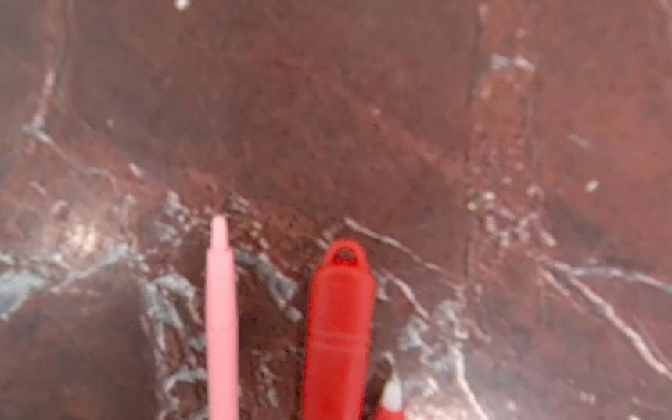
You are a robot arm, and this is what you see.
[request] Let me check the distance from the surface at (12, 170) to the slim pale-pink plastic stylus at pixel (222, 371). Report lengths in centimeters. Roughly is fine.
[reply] 4 cm
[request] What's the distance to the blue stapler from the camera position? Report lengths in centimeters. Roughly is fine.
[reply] I'd need a view that shows the blue stapler, and this one doesn't.
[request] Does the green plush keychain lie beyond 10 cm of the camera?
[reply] This photo doesn't show any green plush keychain.
